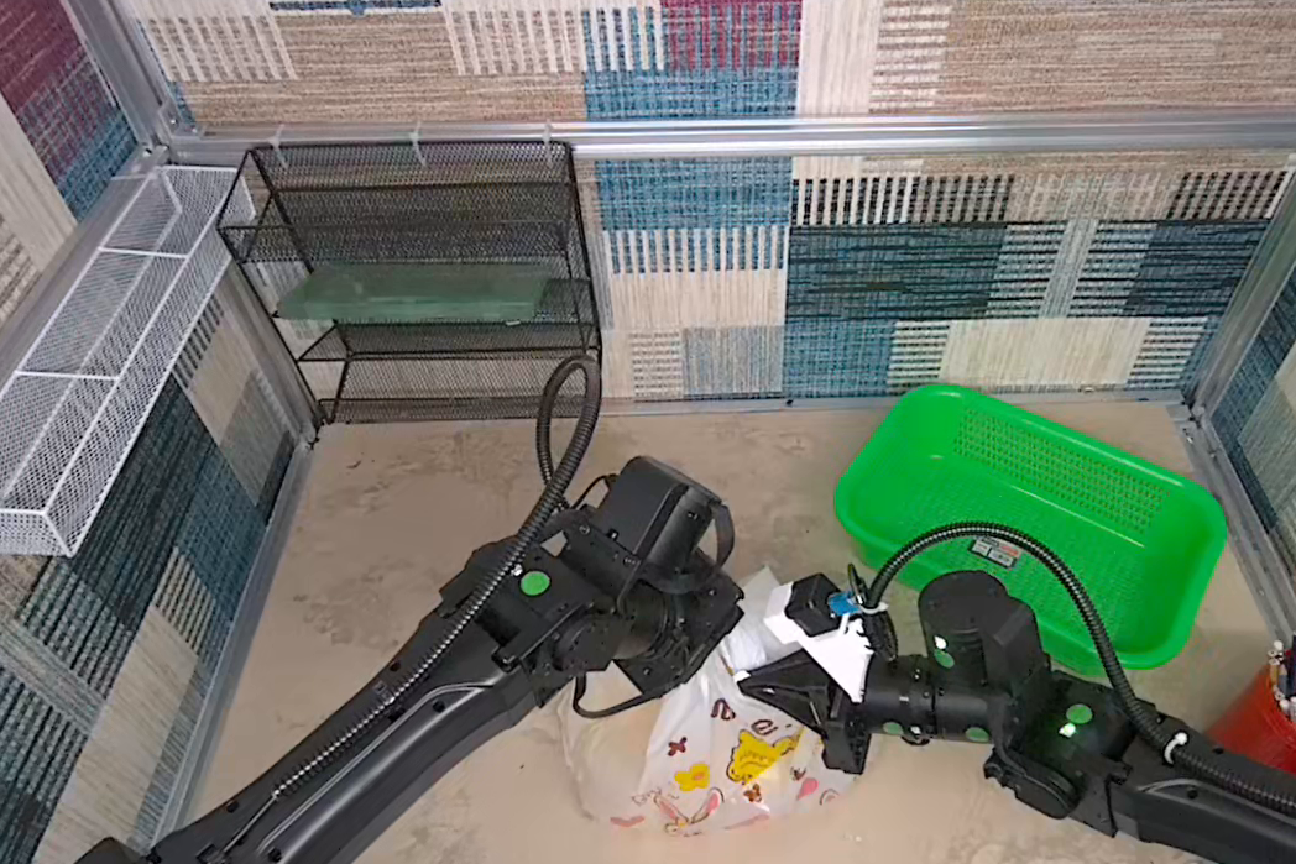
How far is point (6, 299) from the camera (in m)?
0.758
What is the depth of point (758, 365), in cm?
123.1
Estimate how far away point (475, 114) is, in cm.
95.0
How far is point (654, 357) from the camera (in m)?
1.215
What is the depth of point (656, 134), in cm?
98.0
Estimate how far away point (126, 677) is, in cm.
89.4
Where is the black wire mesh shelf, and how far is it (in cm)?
(418, 278), 109.1 cm
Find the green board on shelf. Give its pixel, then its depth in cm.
(374, 292), 100.1 cm
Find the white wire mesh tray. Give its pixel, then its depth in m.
(35, 478), 0.714 m
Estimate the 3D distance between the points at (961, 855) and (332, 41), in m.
0.967
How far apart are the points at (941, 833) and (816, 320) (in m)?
0.623
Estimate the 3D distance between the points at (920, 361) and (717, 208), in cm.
35.3
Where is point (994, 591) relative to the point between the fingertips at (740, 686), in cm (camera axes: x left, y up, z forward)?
-16.0, 8.7, -12.9
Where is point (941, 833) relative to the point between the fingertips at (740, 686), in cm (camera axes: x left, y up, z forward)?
-19.1, -16.8, 15.0
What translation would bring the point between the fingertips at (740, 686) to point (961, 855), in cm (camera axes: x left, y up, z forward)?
-20.7, -18.5, 14.1
